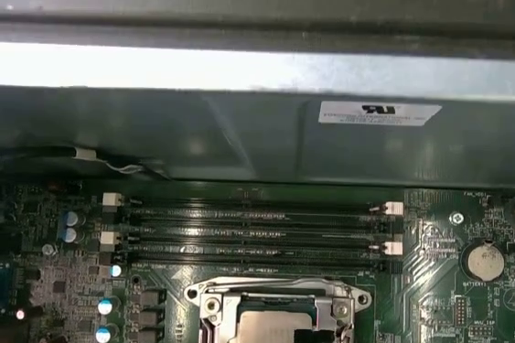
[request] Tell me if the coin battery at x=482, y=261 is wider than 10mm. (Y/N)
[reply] Y
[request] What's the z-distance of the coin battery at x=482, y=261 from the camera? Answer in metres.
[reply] approximately 0.196m
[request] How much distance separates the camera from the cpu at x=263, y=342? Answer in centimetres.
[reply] approximately 19.1cm
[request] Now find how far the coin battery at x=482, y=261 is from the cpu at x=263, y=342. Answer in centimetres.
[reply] approximately 12.6cm
